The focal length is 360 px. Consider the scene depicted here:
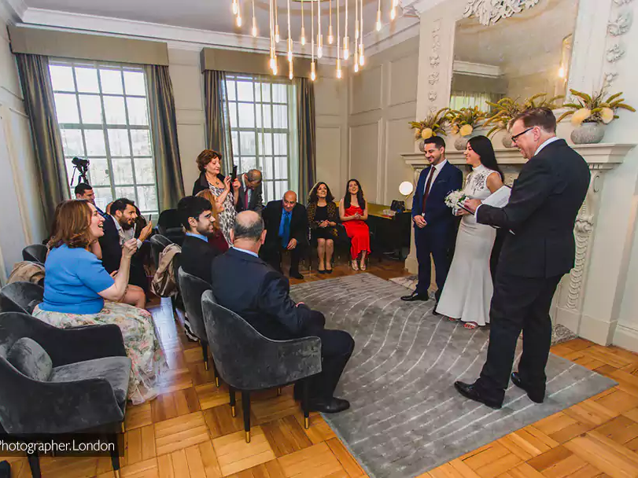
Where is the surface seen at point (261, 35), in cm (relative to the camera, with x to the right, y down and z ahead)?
(-84, -297, 523)

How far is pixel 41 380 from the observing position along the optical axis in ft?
5.01

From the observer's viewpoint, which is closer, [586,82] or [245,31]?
[586,82]

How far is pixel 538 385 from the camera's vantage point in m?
2.23

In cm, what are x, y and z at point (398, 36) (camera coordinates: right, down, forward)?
(112, -287, 514)

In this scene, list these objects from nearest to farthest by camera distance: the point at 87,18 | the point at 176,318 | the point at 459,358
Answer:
the point at 459,358 → the point at 176,318 → the point at 87,18

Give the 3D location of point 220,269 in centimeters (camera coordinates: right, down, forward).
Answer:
(-49, 15, 178)

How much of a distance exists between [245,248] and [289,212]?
2.85 m

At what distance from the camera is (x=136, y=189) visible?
532 centimetres

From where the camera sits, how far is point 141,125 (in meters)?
5.22

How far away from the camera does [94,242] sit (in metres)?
2.39

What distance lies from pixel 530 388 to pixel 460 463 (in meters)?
0.79

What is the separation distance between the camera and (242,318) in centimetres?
174

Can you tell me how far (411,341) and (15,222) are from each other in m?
3.89

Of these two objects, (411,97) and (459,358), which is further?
(411,97)

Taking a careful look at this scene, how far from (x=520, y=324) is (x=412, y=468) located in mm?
985

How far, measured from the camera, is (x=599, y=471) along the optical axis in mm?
1788

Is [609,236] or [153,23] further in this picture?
[153,23]

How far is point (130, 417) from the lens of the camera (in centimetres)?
212

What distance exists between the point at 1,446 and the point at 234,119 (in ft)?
16.3

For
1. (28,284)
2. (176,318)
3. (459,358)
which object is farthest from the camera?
(176,318)

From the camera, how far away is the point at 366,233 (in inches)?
199

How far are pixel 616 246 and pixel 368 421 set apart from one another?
2.37 metres
